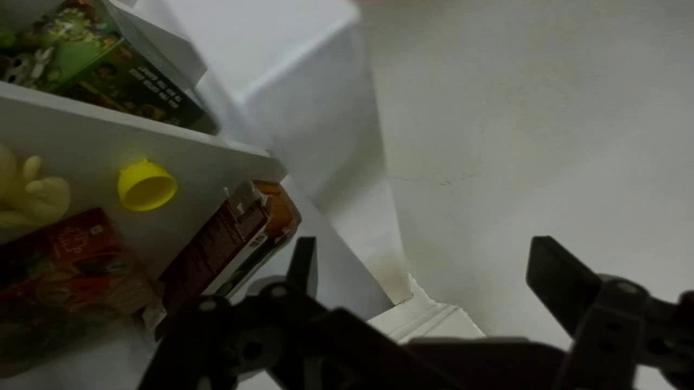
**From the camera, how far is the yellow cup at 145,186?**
43.4 cm

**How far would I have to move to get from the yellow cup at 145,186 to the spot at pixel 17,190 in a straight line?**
11.4 cm

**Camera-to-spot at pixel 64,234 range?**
42.5 cm

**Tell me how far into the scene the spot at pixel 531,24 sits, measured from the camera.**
51.2 cm

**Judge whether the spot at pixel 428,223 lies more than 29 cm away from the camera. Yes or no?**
Yes

